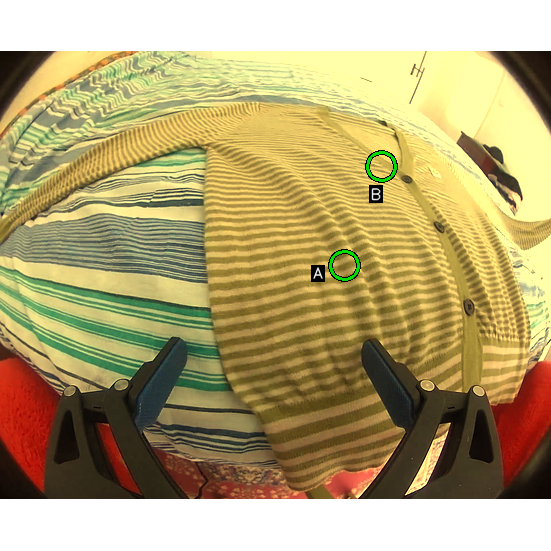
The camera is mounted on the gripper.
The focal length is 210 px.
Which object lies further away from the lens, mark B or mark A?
mark B
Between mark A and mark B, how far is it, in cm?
around 18.2 cm
